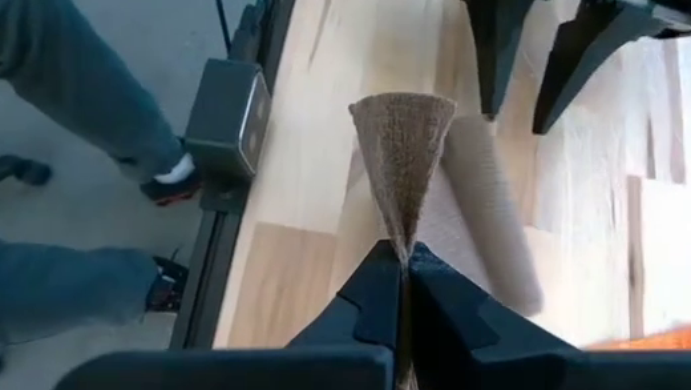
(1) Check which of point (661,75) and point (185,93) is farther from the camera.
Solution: point (185,93)
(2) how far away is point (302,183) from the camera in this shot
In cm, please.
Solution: approximately 24.2cm
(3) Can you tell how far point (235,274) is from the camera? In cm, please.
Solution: approximately 22.7cm
